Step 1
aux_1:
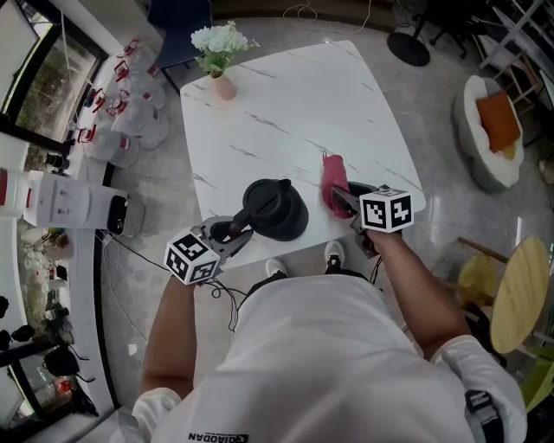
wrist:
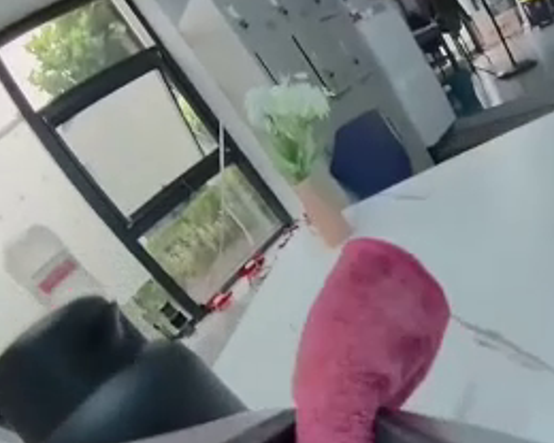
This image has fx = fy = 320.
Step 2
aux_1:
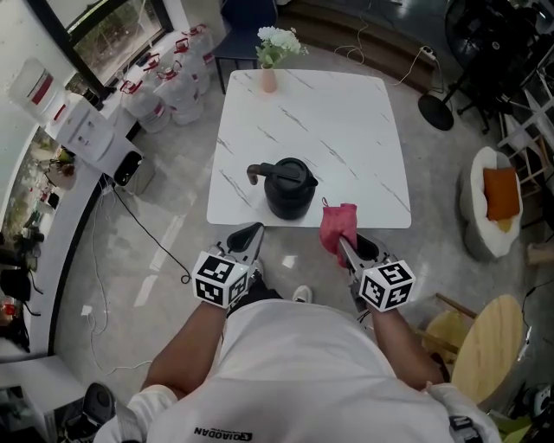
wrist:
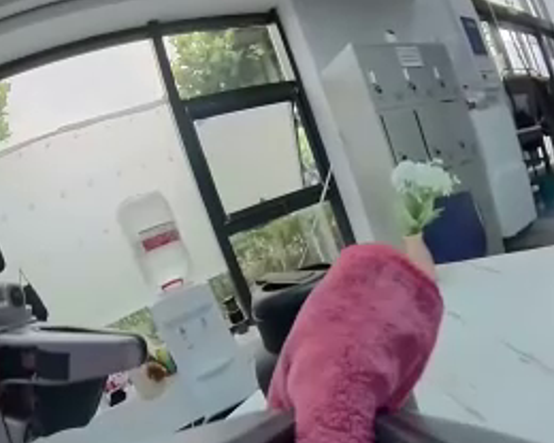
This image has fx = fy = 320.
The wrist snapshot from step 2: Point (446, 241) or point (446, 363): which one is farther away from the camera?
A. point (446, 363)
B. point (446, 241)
B
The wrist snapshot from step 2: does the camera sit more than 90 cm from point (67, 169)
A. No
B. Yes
B
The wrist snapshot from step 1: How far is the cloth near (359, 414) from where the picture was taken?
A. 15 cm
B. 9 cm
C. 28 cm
B
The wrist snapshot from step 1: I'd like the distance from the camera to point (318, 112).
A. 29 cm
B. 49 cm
B
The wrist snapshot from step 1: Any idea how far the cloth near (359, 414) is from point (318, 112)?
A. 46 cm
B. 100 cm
A
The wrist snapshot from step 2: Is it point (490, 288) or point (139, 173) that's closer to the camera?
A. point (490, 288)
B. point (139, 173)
A
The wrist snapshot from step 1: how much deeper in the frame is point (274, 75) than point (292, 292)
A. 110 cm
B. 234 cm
A
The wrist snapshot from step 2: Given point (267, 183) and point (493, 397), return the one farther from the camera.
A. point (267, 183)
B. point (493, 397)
A
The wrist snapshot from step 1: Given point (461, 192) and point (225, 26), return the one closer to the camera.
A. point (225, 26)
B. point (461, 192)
B
